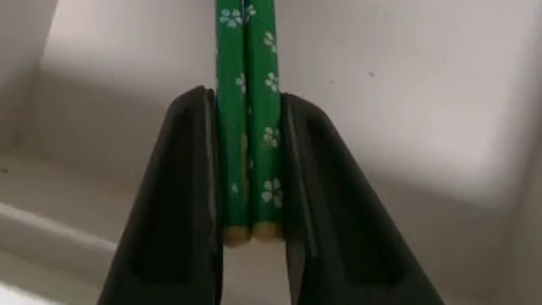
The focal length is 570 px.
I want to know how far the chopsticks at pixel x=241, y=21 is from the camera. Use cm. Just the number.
14.8

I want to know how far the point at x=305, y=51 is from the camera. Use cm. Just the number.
37.7

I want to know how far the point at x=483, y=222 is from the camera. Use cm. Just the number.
38.0

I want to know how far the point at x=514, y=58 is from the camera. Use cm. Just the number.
37.9

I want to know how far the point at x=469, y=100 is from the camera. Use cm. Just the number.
38.0

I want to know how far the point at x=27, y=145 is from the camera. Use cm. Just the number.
36.8

